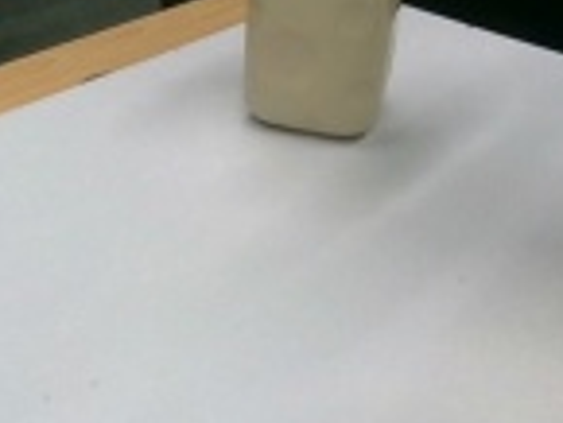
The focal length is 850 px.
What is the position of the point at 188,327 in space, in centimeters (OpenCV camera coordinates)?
(-4.0, 4.9, 35.9)

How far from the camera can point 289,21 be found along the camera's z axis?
0.461 metres

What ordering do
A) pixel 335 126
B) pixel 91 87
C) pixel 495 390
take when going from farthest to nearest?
pixel 91 87, pixel 335 126, pixel 495 390

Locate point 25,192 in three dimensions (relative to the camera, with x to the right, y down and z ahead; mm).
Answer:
(-135, -10, 433)

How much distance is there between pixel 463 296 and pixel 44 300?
7.30 inches

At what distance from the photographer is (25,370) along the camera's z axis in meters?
0.329

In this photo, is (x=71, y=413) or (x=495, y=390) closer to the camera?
(x=71, y=413)

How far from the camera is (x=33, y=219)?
41.4 cm

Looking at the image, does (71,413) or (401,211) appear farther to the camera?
(401,211)

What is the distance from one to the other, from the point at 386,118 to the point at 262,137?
0.274ft

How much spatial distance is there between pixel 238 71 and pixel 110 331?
0.869 feet

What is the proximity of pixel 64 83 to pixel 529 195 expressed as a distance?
31.6 centimetres

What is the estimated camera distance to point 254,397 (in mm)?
329

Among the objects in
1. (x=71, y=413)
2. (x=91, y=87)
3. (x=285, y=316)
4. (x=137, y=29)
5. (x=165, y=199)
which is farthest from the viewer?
(x=137, y=29)

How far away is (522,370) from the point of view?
1.159 ft

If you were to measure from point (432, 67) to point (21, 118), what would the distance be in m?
0.284

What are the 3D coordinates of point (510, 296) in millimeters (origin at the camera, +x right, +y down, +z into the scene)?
(100, 37, 391)

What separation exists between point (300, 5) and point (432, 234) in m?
0.141

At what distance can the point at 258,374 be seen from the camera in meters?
0.339

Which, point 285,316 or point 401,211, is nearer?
point 285,316

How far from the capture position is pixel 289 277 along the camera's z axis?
0.392m

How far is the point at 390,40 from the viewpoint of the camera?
48.0cm

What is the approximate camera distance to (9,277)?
1.232ft
